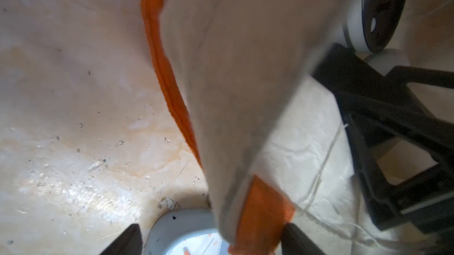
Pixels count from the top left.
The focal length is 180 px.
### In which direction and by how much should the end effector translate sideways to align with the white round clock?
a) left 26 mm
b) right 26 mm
a

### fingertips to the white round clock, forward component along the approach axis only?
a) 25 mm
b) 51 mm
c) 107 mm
b

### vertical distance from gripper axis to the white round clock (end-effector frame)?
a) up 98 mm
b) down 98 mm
b

